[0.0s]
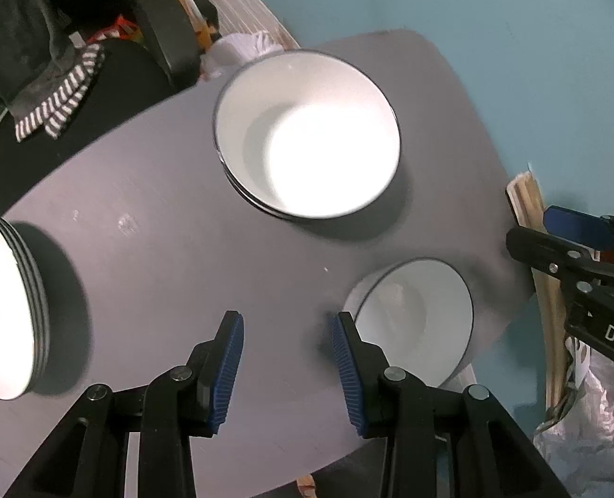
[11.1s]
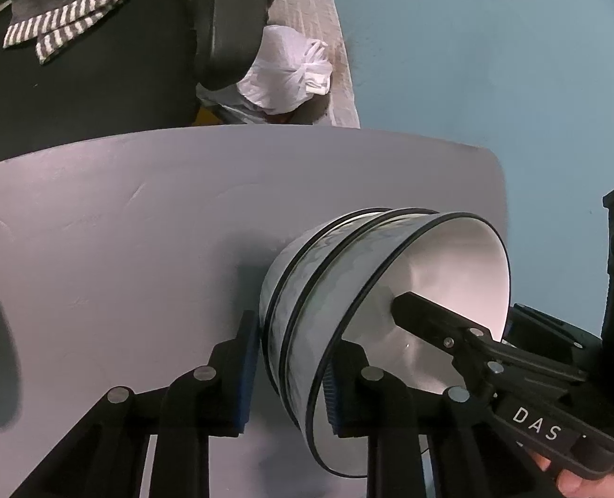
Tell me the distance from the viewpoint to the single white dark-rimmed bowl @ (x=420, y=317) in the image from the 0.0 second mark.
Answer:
239 millimetres
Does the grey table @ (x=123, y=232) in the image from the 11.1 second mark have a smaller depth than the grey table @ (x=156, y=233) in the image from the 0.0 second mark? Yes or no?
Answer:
Yes
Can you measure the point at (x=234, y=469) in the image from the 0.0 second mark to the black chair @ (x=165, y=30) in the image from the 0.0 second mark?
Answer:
473 millimetres
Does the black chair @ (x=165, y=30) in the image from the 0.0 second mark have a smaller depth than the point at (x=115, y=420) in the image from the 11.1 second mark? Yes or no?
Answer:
No
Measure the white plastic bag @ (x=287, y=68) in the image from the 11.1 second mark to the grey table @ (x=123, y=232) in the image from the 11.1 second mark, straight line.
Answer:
452 millimetres
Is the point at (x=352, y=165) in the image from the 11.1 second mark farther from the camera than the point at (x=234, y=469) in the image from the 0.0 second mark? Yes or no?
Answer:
No
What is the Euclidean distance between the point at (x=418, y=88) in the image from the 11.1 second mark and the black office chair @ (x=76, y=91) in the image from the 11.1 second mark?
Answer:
454 millimetres
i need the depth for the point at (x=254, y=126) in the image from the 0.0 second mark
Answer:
183 millimetres
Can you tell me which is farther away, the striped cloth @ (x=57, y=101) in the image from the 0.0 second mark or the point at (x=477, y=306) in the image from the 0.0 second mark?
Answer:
The striped cloth @ (x=57, y=101) in the image from the 0.0 second mark
